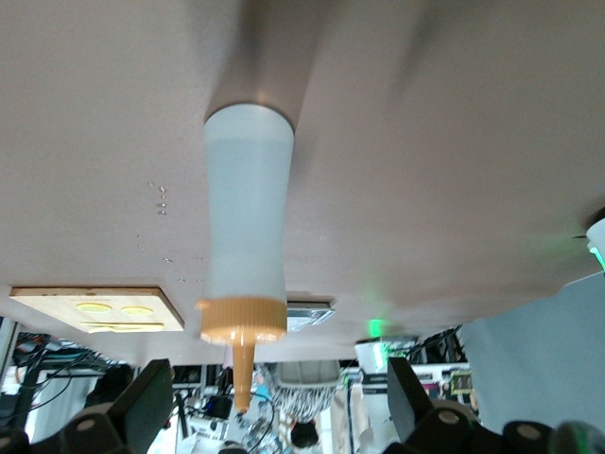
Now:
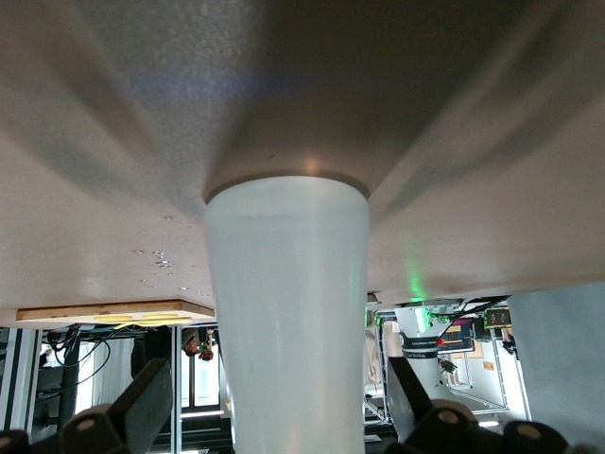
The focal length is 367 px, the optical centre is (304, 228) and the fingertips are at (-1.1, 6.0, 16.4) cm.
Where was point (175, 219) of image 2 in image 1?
[183, 143]
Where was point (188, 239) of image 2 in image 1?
[188, 172]
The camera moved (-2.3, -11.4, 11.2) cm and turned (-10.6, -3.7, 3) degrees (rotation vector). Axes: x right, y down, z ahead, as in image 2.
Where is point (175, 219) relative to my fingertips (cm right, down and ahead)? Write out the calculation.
In image 1: (183, 143)
Lens distortion: small
Without the rotation = (183, 143) rotated by (10.6, 3.7, -3) degrees = (196, 76)
Parallax in y = 76 − 219 = -143 px
Pixels from centre = 76 − 228 = -152 px
Depth = (focal length × move down − pixels from centre × move ahead) / parallax = (367 × (-11.4) − (-152) × 11.2) / (-143) = (-4183.8 − (-1702.4)) / (-143) = -2481.4 / (-143) = 17.4 cm
Right of the camera = (x − centre x) × depth / focal length = (175 − 304) × 17.4 / 367 = -6.1 cm
Down from the camera = (y − centre y) × depth / focal length = (219 − 228) × 17.4 / 367 = -0.4 cm
From the fingertips = (right, down, depth) − fingertips = (-6.1, -0.4, 17.4) − (-1.1, 6.0, 16.4) = (-5.0, -6.4, 1.0) cm
Between the fingers? no
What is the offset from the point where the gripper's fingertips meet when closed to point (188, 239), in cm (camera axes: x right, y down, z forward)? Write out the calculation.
In image 1: (188, 172)
Lens distortion: small
Without the rotation = (188, 172) rotated by (10.6, 3.7, -3) degrees = (204, 107)
Parallax in y = 107 − 239 = -132 px
Pixels from centre = 107 − 228 = -121 px
Depth = (focal length × move down − pixels from centre × move ahead) / parallax = (367 × (-11.4) − (-121) × 11.2) / (-132) = (-4183.8 − (-1355.2)) / (-132) = -2828.6 / (-132) = 21.4 cm
Right of the camera = (x − centre x) × depth / focal length = (188 − 304) × 21.4 / 367 = -6.8 cm
Down from the camera = (y − centre y) × depth / focal length = (239 − 228) × 21.4 / 367 = 0.6 cm
From the fingertips = (right, down, depth) − fingertips = (-6.8, 0.6, 21.4) − (-1.1, 6.0, 16.4) = (-5.7, -5.4, 5.0) cm
Between the fingers? no
